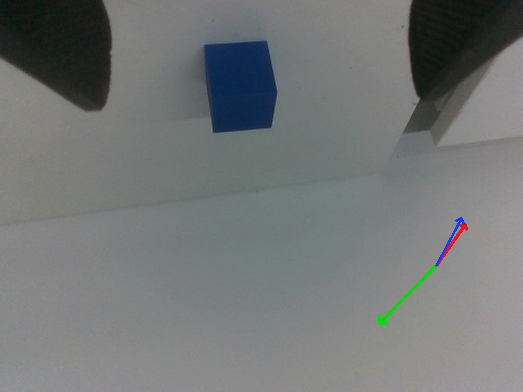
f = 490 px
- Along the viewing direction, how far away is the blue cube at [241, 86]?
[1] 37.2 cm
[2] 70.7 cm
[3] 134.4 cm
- [1]
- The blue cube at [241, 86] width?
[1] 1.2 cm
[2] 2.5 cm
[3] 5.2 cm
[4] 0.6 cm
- [3]
